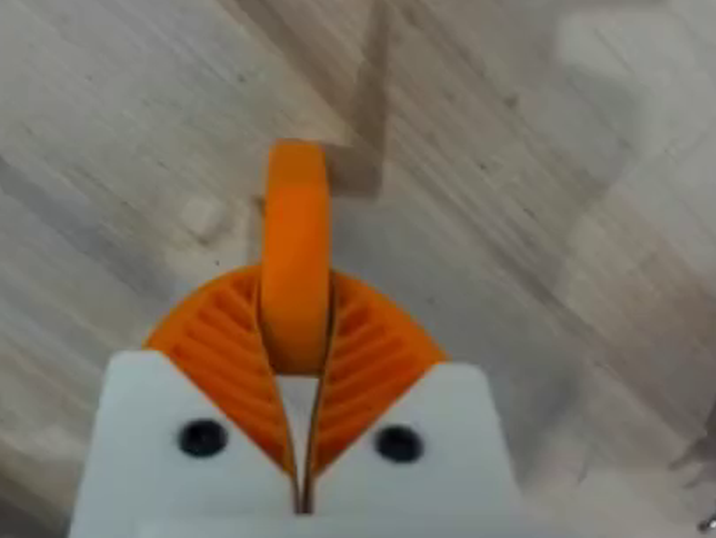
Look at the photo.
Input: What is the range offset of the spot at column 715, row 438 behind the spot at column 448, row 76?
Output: 6.5 cm
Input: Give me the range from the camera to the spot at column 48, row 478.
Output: 31.4 cm
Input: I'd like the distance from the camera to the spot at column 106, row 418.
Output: 13.7 cm
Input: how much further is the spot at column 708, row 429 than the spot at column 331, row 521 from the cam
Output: 18.2 cm
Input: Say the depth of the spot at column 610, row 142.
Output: 24.1 cm
